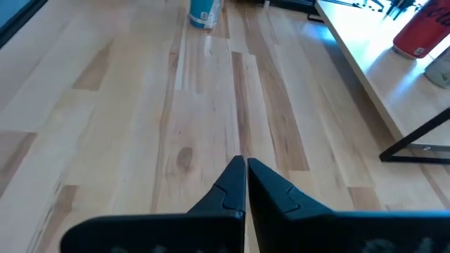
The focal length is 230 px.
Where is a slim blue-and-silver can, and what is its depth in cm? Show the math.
Position in the image: (204, 13)
Endpoints: (190, 14), (218, 14)
Size in the image = 218 - 190 = 28 px
True size ≈ 5.1 cm
Depth = focal length * true size / size in the image = 230 * 5.1 / 28 = 41.9 cm
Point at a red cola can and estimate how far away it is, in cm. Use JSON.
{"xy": [425, 30], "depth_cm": 39.6}
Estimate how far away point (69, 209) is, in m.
0.202
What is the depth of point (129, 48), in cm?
35.3
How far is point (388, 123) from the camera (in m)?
0.315
